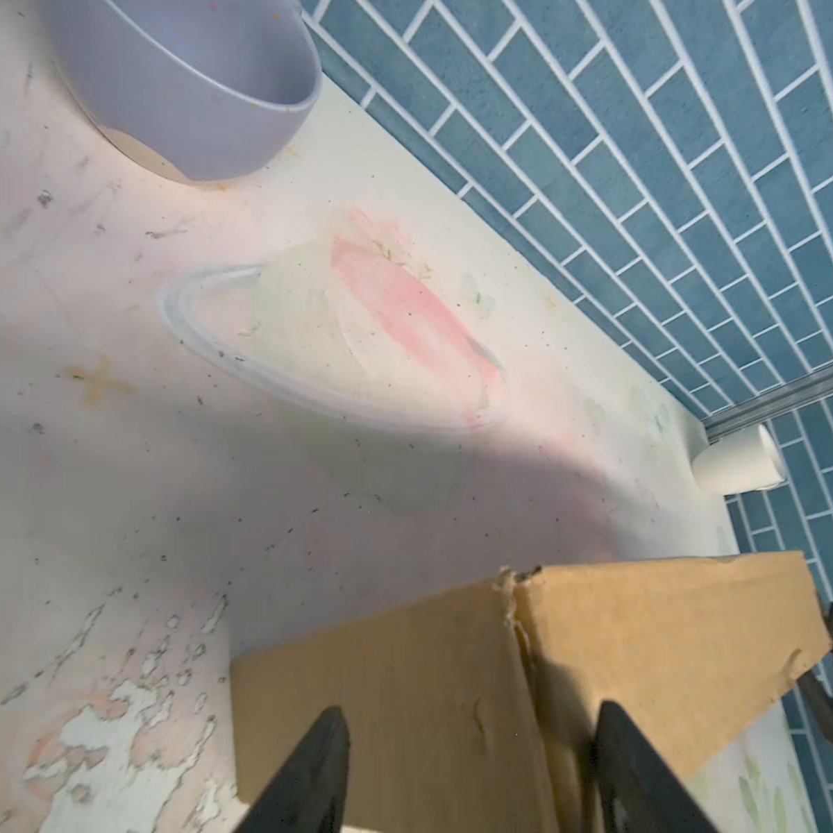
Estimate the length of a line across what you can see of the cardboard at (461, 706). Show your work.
Physical span ≈ 22.3 cm
Endpoints: (234, 722), (792, 684)
Apparent span = √((792 - 234)² + (722 - 684)²) = 559 px
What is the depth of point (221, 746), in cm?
18.8
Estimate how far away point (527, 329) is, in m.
0.498
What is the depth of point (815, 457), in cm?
76.2
